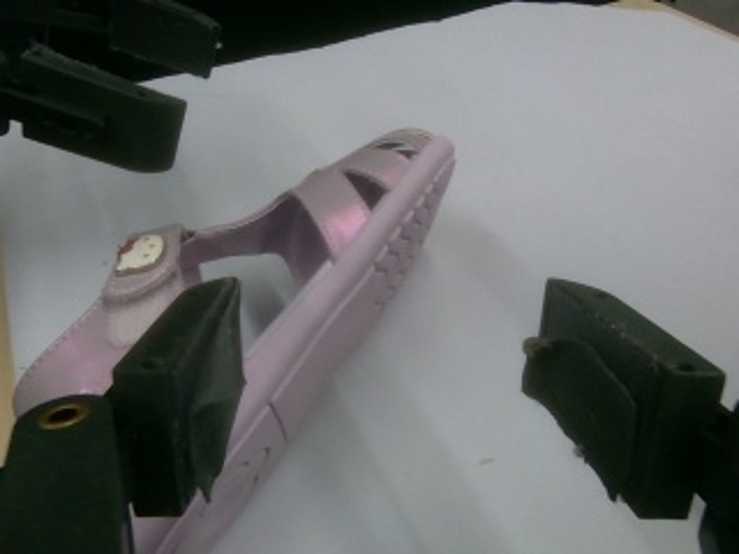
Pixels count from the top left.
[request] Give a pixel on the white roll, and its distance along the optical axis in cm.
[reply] no white roll in this image
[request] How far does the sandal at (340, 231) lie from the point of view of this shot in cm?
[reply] 14.4 centimeters
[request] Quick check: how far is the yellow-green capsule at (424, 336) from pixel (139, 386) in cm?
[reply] can't see any yellow-green capsule
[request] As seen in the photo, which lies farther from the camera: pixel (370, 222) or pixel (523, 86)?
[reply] pixel (523, 86)
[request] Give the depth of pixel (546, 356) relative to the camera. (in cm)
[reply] 8.3 centimeters
